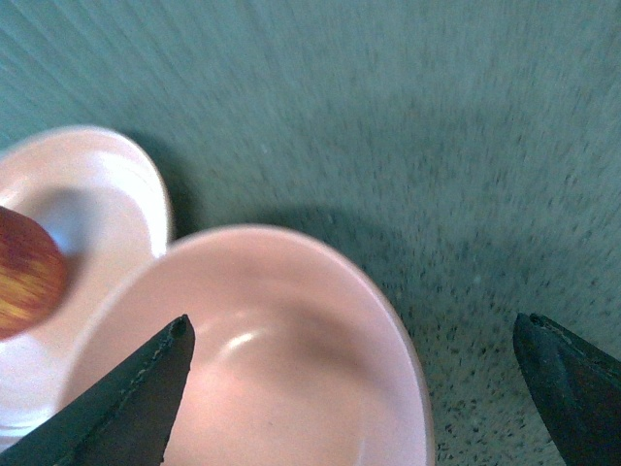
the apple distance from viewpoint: 19.9cm.
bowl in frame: Yes.
